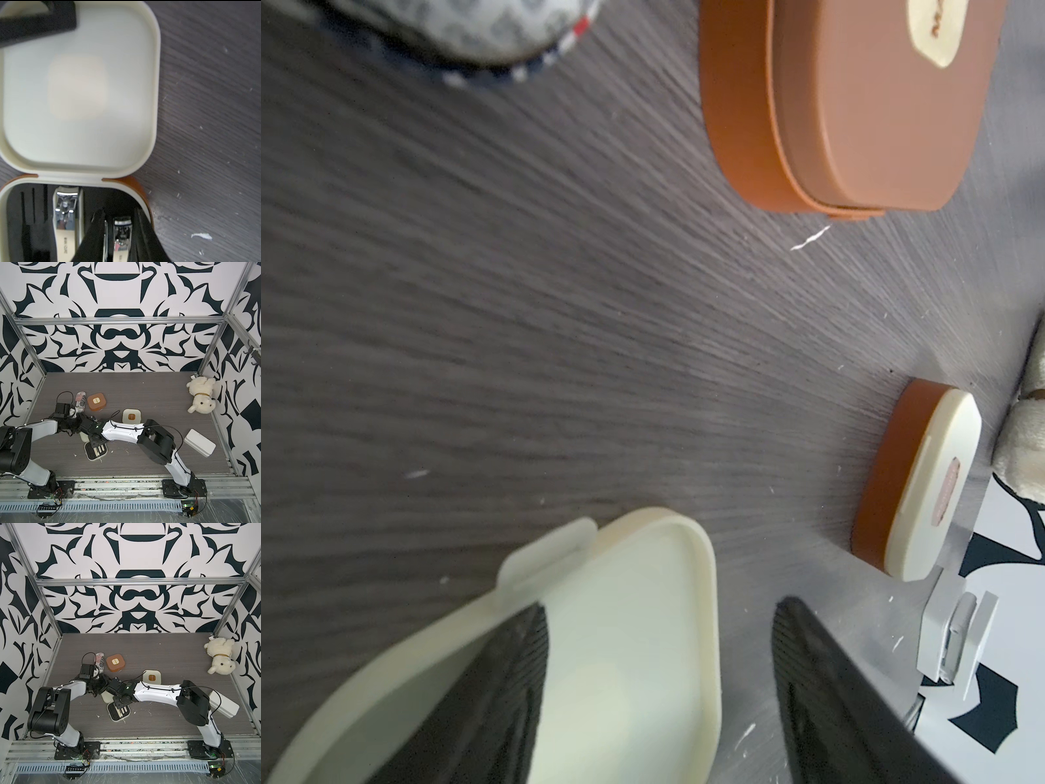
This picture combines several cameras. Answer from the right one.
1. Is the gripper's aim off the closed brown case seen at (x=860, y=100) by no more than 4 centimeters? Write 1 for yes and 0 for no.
0
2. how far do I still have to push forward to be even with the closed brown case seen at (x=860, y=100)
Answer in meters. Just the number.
0.042
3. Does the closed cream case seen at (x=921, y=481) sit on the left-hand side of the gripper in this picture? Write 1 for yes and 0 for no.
0
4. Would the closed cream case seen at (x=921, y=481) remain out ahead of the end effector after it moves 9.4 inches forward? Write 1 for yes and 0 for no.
0
